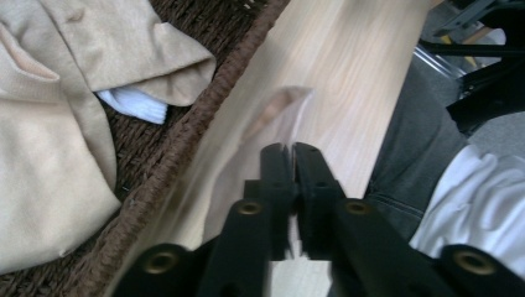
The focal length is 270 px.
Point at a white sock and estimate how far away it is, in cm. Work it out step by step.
Pixel: (134, 103)
Edges: (128, 113), (136, 89)
Span in the image = sqrt((136 - 128)^2 + (113 - 89)^2) = 25 px
Physical span: about 1.9 cm
Depth = focal length * physical span / span in the image = 270 * 1.9 / 25 = 20.5 cm
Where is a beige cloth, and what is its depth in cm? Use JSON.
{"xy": [130, 50], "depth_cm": 18.8}
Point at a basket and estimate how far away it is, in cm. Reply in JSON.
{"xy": [228, 24], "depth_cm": 24.1}
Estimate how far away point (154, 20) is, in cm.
19.4
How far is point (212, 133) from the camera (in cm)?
23.0
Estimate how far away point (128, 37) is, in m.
0.19
